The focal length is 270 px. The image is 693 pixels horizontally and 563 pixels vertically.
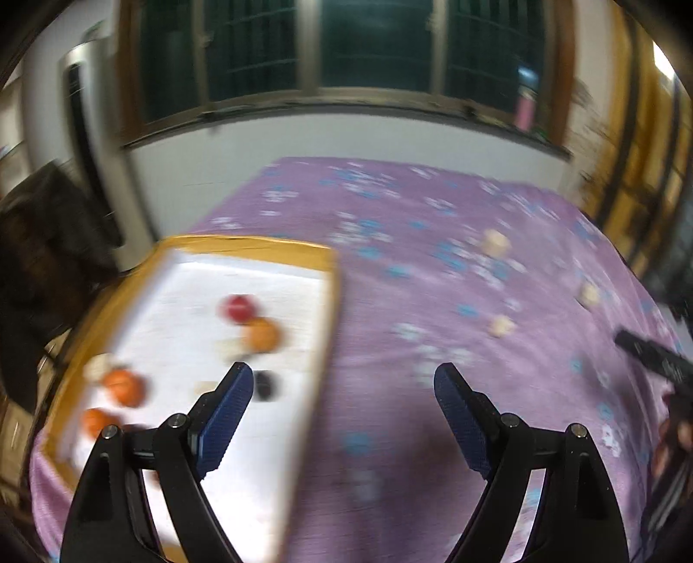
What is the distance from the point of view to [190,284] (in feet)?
0.918

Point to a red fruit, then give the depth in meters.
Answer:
(235, 306), 0.232 meters

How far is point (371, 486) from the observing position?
0.493ft

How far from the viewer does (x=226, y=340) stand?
233 millimetres

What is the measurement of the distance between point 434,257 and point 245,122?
127.2 cm

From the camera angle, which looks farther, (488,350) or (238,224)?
(238,224)

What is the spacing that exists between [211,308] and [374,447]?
208mm

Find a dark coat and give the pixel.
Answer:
[47, 225]

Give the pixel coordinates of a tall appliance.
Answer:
[82,130]

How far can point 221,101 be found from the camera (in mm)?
1120

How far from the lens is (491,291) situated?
0.934ft

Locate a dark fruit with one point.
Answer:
(265, 384)

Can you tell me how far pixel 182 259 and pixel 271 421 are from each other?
0.794ft

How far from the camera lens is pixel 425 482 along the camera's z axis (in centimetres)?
15.0

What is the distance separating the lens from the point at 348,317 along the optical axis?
263 millimetres

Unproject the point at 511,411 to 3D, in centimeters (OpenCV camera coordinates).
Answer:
(14.6, 10.3, 18.2)

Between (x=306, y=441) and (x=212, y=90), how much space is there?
1748 millimetres

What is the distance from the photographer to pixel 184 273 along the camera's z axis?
0.293m

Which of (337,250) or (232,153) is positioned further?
(232,153)

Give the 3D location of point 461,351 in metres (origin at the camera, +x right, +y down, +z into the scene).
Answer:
(0.111, 0.055, 0.230)

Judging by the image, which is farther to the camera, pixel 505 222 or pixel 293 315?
pixel 505 222
